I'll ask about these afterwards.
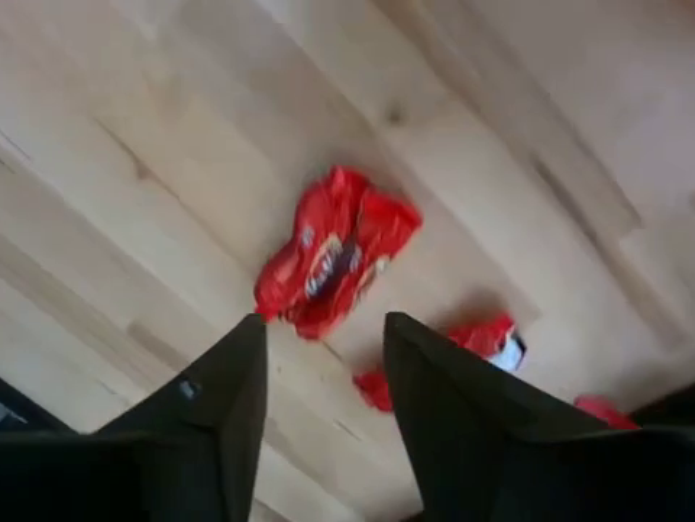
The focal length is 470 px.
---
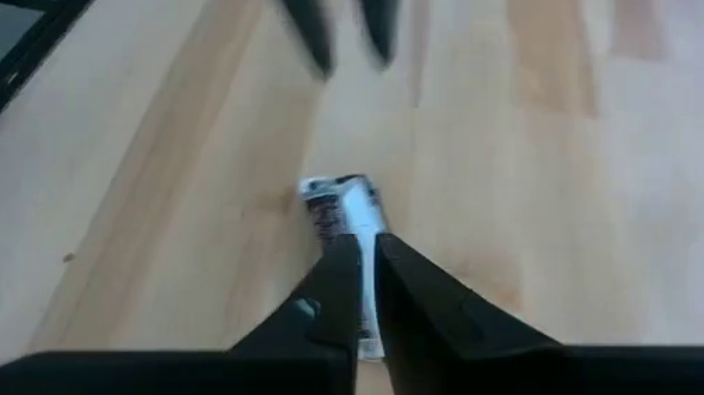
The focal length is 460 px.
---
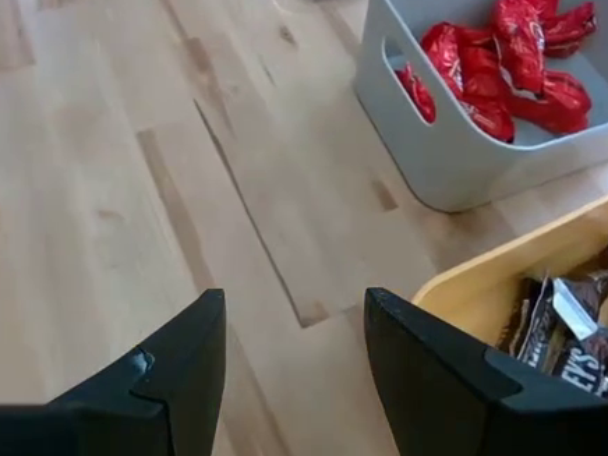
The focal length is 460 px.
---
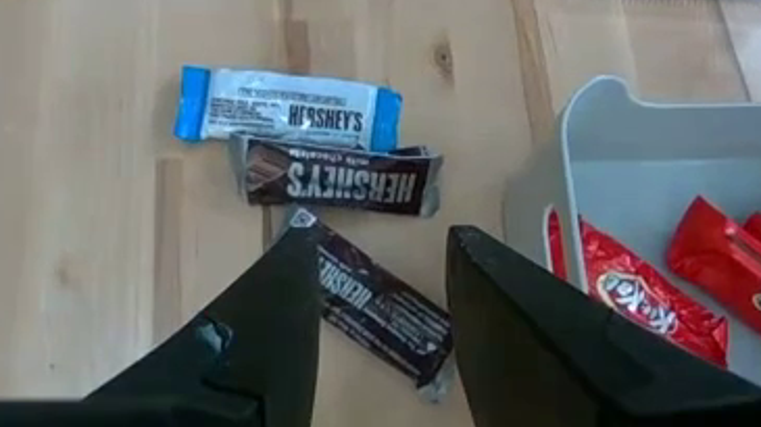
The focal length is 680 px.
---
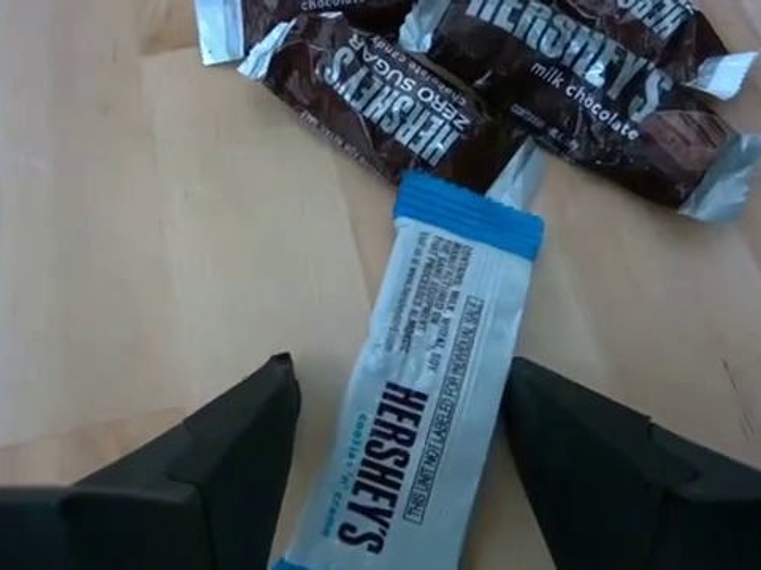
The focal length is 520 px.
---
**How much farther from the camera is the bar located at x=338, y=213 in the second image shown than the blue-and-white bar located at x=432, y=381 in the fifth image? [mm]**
64

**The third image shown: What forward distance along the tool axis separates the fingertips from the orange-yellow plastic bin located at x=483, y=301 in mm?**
124

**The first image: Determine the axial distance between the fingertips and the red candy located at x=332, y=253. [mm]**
104

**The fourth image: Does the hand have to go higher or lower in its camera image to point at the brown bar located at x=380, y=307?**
down

